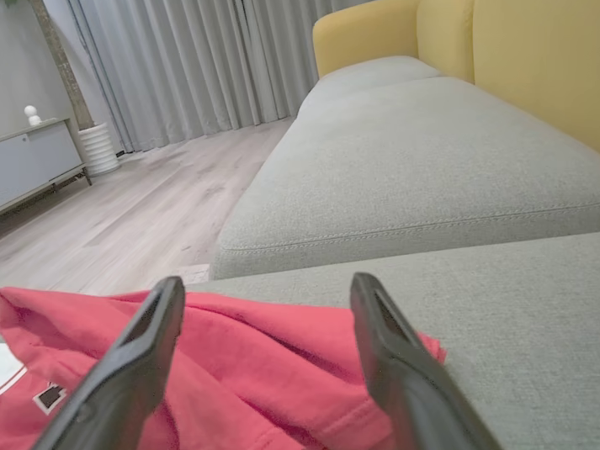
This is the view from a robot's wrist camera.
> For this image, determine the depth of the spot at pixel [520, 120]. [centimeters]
76cm.
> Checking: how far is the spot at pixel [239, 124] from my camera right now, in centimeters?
367cm.
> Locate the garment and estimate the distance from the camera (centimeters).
[236, 390], 20cm
